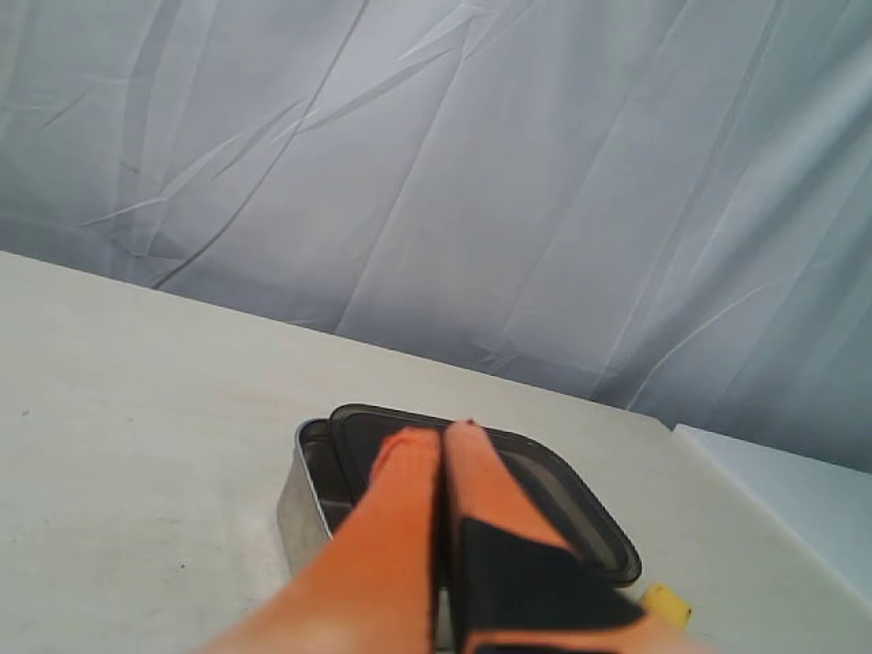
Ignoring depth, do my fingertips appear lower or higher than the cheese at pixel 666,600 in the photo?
higher
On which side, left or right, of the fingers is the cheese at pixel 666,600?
right
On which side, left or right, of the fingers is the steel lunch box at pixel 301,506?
left
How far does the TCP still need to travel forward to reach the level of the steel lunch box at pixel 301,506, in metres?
around 0.24 metres
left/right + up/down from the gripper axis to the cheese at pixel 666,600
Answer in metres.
right 0.17 metres and down 0.31 metres
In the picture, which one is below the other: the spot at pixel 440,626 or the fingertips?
the spot at pixel 440,626
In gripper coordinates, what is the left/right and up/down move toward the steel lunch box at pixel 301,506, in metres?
left 0.08 metres and down 0.19 metres
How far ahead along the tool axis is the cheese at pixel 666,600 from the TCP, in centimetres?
around 28 centimetres
